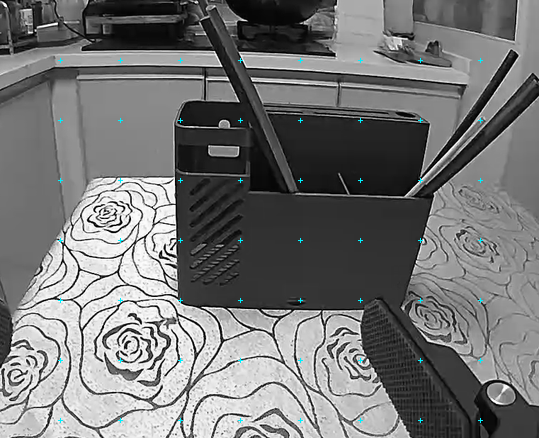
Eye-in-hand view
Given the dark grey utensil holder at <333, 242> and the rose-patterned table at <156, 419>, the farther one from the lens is the dark grey utensil holder.
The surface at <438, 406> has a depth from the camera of 0.08m.
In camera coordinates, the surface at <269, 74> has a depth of 1.13m.
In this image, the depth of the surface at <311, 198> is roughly 0.33m.
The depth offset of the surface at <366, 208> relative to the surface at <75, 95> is -0.78m.
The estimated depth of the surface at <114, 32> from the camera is 1.30m.
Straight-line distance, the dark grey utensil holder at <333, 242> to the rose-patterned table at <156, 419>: 0.19m.
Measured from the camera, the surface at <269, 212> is 0.34m away.
